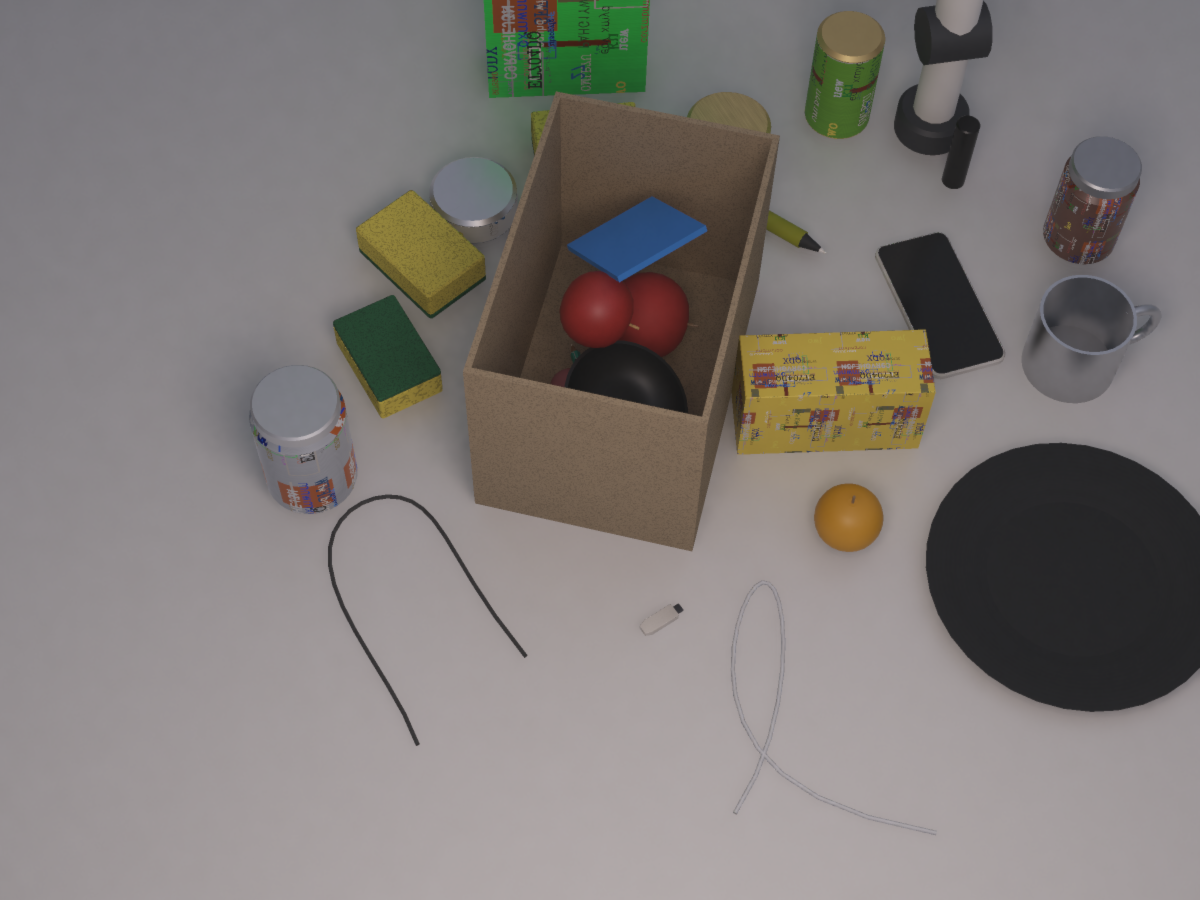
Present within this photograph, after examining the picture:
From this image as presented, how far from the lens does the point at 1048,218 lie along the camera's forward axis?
1.849 meters

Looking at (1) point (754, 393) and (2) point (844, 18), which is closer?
(1) point (754, 393)

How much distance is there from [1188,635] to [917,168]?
0.550 m

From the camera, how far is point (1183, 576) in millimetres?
1679

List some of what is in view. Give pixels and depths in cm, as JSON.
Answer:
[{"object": "phone", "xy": [940, 304], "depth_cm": 182.4}, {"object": "plug", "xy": [660, 619], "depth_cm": 165.4}]

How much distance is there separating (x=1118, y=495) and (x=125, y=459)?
898 mm

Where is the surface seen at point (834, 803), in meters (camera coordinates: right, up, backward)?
(0.193, -0.291, -1.577)

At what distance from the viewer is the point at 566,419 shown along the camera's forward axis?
1.553m

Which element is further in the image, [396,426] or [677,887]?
[396,426]

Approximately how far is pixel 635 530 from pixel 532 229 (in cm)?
28.0

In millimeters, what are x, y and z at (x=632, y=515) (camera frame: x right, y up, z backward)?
(28, -57, -1666)

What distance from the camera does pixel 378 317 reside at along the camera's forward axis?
1775mm

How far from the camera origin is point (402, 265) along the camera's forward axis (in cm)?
180.2

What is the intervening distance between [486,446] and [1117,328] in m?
0.605

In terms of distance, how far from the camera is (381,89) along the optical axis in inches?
77.12

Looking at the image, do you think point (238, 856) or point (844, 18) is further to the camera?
point (844, 18)

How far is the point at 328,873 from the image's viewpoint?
1546mm

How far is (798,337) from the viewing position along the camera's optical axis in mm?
1694
